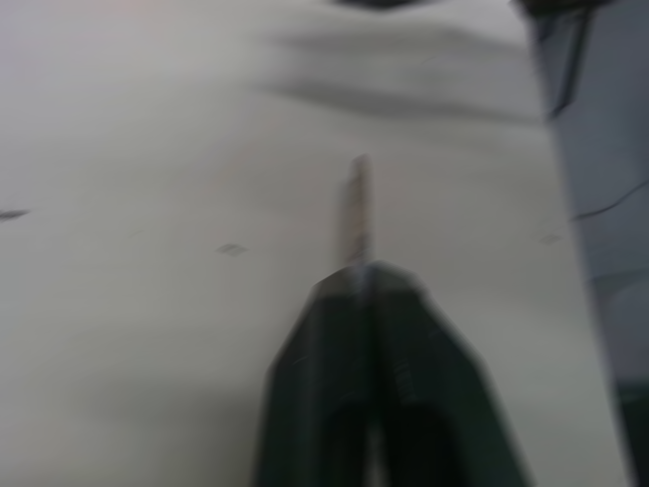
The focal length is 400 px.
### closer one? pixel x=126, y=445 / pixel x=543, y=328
pixel x=126, y=445

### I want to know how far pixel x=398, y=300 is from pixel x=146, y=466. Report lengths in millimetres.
about 62mm

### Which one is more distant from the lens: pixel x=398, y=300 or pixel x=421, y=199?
pixel x=421, y=199

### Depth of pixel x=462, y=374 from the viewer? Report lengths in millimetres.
about 64mm

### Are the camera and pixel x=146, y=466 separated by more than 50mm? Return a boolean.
true

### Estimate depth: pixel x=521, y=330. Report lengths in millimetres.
about 109mm

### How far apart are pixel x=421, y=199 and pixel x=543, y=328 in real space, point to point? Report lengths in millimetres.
about 52mm

